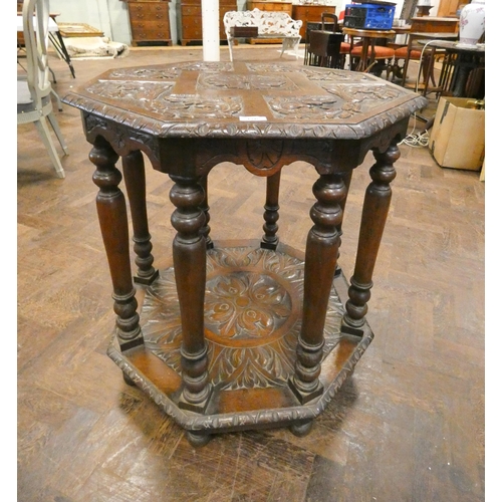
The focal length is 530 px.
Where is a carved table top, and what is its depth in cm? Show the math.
Pixel: (247, 101)
Endpoints: (66, 95), (425, 104)
Apparent span = sqrt((425 - 66)^2 + (104 - 95)^2) = 359 px
Actual span: about 70.4 cm
Depth = focal length * actual span / apparent span = 530 * 70.4 / 359 = 103.9 cm
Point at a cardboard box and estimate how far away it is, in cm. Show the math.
Pixel: (458, 134)
Endpoints: (456, 97), (460, 168)
Apparent span = sqrt((460 - 456)^2 + (168 - 97)^2) = 71 px
Actual span: about 35.1 cm
Depth = focal length * actual span / apparent span = 530 * 35.1 / 71 = 262.0 cm
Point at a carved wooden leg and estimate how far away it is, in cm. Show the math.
Pixel: (190, 290)
Endpoints: (186, 180), (196, 411)
Apparent span = sqrt((196 - 186)^2 + (411 - 180)^2) = 231 px
Actual span: about 44.2 cm
Depth = focal length * actual span / apparent span = 530 * 44.2 / 231 = 101.4 cm
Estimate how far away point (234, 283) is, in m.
1.550
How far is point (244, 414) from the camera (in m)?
1.158
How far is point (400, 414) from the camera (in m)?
1.288
